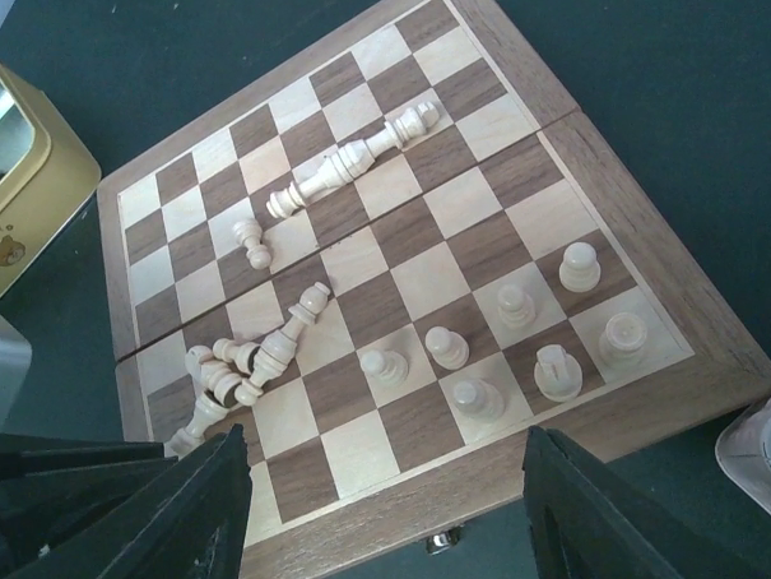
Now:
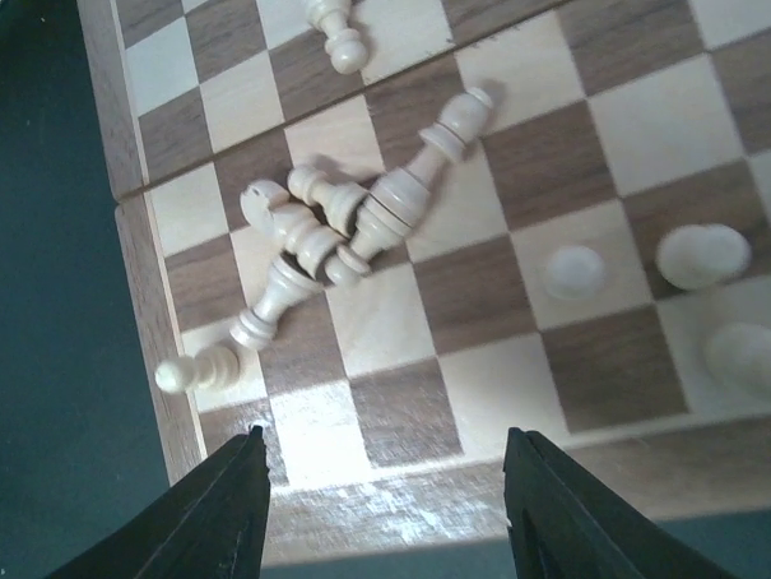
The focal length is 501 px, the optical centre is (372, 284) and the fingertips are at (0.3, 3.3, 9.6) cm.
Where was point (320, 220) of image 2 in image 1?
[231, 367]
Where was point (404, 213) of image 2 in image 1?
[281, 357]
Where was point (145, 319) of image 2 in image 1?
[131, 439]
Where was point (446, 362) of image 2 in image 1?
[325, 438]
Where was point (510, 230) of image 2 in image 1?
[356, 348]
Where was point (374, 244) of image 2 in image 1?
[263, 377]
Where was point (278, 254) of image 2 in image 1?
[203, 391]
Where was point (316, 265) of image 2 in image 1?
[224, 397]
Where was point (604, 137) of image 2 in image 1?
[401, 289]
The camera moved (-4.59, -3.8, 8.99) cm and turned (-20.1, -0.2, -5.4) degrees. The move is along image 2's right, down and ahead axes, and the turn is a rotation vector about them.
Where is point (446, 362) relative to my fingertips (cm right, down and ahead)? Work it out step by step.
Same point in image 1: (325, 438)
Lens distortion: small
Without the rotation = (325, 438) rotated by (20.1, 0.2, 5.4) degrees = (323, 253)
Disparity in x = 323 − 446 = -123 px
Pixels from centre = 323 − 372 = -49 px
Depth = (focal length × move right − pixels from centre × move ahead) ÷ disparity = (501 × (-4.59) − (-49) × 8.99) ÷ (-123) = (-2299.59 − (-440.51)) ÷ (-123) = -1859.08 ÷ (-123) = 15.1 cm
Right of the camera = (x − centre x) × depth ÷ focal length = (446 − 372) × 15.1 ÷ 501 = 2.2 cm
Down from the camera = (y − centre y) × depth ÷ focal length = (362 − 284) × 15.1 ÷ 501 = 2.4 cm
From the fingertips = (right, down, depth) − fingertips = (2.2, 2.4, 15.1) − (0.3, 3.3, 9.6) = (1.9, -0.9, 5.5) cm
Would closing now pinch that exact spot? no
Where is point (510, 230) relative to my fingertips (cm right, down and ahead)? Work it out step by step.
Same point in image 1: (356, 348)
Lens distortion: small
Without the rotation = (356, 348) rotated by (20.1, 0.2, 5.4) degrees = (360, 168)
Disparity in x = 360 − 510 = -150 px
Pixels from centre = 360 − 372 = -12 px
Depth = (focal length × move right − pixels from centre × move ahead) ÷ disparity = (501 × (-4.59) − (-12) × 8.99) ÷ (-150) = (-2299.59 − (-107.88)) ÷ (-150) = -2191.71 ÷ (-150) = 14.6 cm
Right of the camera = (x − centre x) × depth ÷ focal length = (510 − 372) × 14.6 ÷ 501 = 4.0 cm
Down from the camera = (y − centre y) × depth ÷ focal length = (230 − 284) × 14.6 ÷ 501 = -1.6 cm
From the fingertips = (right, down, depth) − fingertips = (4.0, -1.6, 14.6) − (0.3, 3.3, 9.6) = (3.7, -4.9, 5.0) cm
Would closing now pinch that exact spot? no
